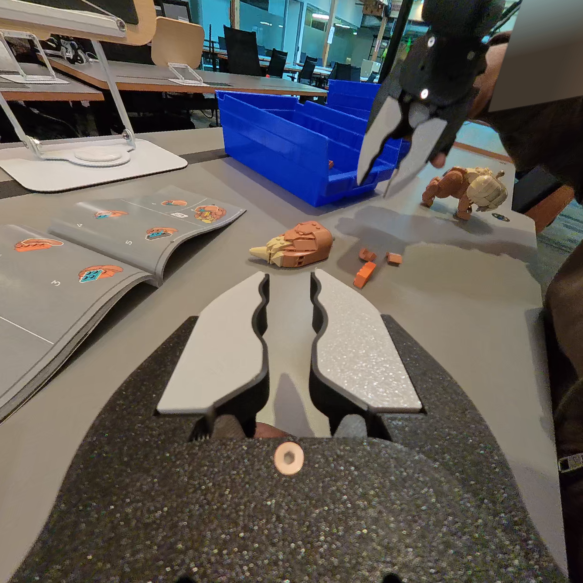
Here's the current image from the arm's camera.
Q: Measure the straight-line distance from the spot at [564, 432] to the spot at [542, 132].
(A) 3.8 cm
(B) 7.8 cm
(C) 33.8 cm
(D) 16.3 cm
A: (C) 33.8 cm
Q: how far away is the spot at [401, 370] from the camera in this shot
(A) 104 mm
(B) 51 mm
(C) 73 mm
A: (C) 73 mm
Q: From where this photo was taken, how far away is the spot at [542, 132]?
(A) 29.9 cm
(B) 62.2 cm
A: (A) 29.9 cm
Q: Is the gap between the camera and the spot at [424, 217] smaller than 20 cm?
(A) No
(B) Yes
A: (A) No
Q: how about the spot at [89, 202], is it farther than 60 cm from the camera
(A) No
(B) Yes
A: (A) No
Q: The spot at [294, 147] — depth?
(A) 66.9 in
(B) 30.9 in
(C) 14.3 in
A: (C) 14.3 in
